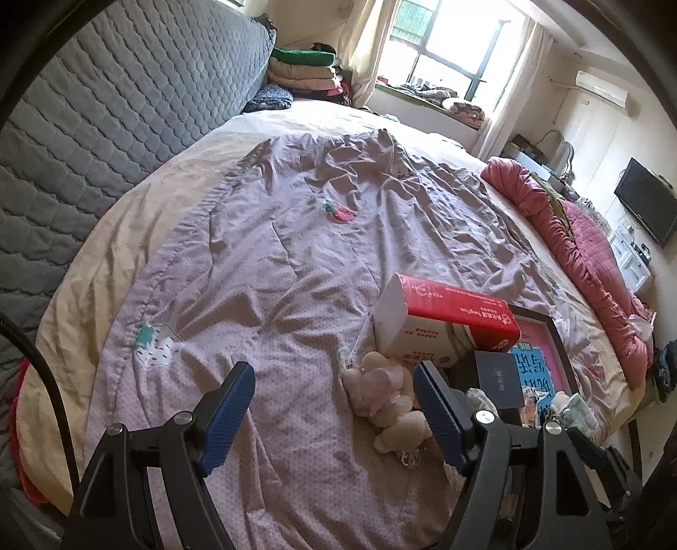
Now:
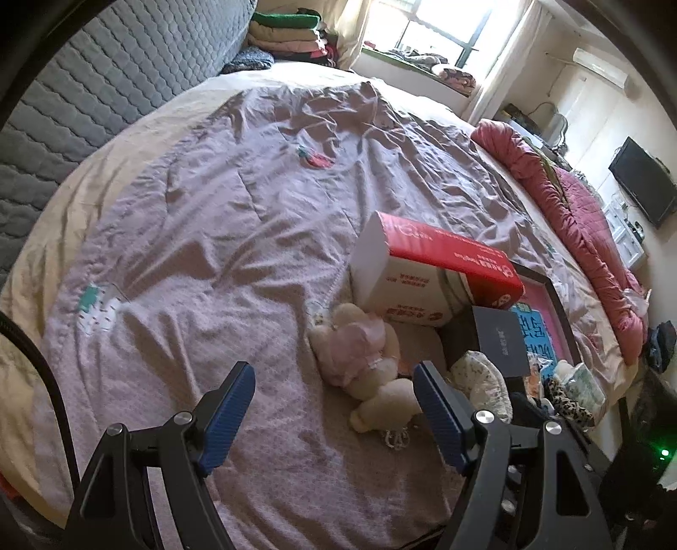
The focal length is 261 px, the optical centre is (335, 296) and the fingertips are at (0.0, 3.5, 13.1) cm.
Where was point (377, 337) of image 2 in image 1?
[397, 379]
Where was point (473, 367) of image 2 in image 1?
[473, 402]
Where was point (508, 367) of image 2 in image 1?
[503, 400]
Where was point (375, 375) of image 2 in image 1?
[395, 408]
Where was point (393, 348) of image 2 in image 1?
[409, 387]
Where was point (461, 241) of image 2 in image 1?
[467, 295]
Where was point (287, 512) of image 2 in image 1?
[322, 517]
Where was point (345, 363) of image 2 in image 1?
[371, 399]
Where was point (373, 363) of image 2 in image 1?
[394, 399]
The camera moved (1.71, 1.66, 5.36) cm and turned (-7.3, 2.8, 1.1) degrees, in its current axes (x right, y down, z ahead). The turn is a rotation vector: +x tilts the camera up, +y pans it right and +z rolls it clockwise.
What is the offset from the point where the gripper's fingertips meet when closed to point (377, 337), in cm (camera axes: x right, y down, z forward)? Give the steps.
Same point in image 1: (397, 379)
Lens distortion: small
Without the rotation = (397, 379) rotated by (7.3, -2.8, -1.1) degrees = (383, 342)
Parallax in x = 383 - 377 = 6 px, too small to triangulate
Depth by eye ≈ 18.8 cm
Right of the camera ≈ 3.1 cm
Down from the camera ≈ 3.1 cm
Offset = (right, down, depth) - fingertips = (3.1, 3.1, 18.8) - (0.0, 3.5, 13.1) = (3.1, -0.4, 5.7) cm
If I closed now, would that point be between the fingertips? no
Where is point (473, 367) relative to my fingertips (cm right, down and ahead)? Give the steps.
Same point in image 1: (473, 402)
Lens distortion: too large to triangulate
Depth by eye ≈ 18.5 cm
Right of the camera ≈ 11.2 cm
Down from the camera ≈ 5.8 cm
Offset = (right, down, depth) - fingertips = (11.2, 5.8, 18.5) - (0.0, 3.5, 13.1) = (11.2, 2.3, 5.4) cm
If I closed now, would that point be between the fingertips? no
